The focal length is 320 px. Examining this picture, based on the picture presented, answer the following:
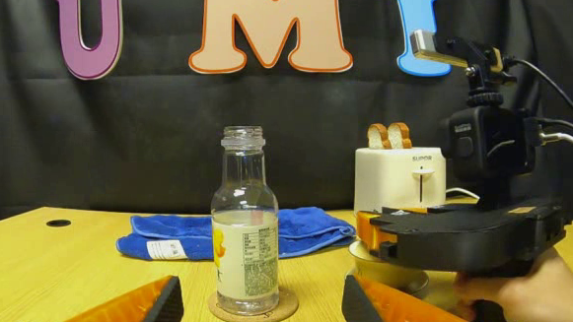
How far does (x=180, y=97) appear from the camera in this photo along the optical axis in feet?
2.113

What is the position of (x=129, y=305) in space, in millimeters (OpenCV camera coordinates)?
(-63, 69, 106)

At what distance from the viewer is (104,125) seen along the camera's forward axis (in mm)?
628

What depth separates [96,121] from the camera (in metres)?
0.625

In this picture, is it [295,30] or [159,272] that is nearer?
[159,272]

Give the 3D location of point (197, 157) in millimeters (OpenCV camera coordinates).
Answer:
(-192, -9, 665)

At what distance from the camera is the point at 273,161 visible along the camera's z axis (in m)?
0.677

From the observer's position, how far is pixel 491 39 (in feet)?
2.316

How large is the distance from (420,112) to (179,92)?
1.834ft

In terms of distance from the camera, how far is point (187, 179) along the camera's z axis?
669 millimetres

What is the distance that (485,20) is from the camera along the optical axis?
0.697 m

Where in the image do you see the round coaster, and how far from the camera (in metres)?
(286, 306), 0.288 metres

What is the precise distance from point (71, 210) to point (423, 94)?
2.985 ft

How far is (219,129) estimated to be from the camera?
660 mm

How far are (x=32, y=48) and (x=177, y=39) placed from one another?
1.391ft

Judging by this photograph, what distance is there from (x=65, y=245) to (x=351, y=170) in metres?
0.600

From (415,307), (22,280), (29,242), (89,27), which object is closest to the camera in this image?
(415,307)

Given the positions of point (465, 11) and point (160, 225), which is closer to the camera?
point (160, 225)
